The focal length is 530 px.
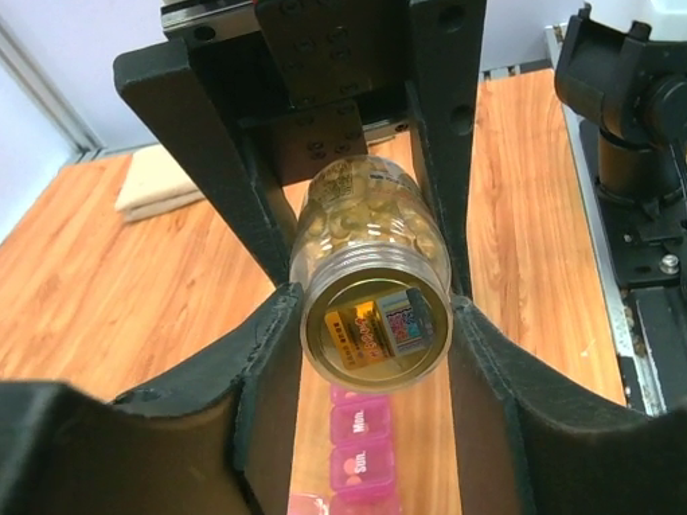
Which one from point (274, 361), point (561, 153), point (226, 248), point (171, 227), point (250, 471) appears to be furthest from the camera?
point (171, 227)

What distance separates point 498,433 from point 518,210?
0.403 m

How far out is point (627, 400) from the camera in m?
0.312

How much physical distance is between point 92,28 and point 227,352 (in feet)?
2.603

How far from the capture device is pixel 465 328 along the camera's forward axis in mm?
112

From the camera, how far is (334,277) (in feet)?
0.434

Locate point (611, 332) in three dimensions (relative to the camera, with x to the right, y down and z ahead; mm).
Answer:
(182, 51, 345)

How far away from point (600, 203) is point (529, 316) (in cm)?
11.6

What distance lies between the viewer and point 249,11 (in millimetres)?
144

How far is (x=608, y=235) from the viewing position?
1.260 ft

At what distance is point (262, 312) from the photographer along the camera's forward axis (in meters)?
0.121

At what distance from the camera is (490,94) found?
57.5 cm

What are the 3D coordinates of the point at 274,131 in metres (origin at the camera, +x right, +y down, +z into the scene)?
(-0.024, -0.044, 0.185)

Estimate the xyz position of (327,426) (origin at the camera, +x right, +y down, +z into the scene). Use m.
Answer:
(-0.011, 0.118, 0.373)

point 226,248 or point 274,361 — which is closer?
point 274,361

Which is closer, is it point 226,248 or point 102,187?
point 226,248

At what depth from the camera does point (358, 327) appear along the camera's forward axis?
0.442 feet

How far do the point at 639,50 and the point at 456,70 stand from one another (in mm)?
211

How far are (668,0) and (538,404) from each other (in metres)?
0.308

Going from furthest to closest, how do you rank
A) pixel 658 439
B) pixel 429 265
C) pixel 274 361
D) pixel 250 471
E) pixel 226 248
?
pixel 226 248 > pixel 429 265 > pixel 274 361 > pixel 250 471 > pixel 658 439

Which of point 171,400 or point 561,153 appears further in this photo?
point 561,153

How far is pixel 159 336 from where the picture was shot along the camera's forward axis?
1.617ft

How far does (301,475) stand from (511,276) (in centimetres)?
21.0
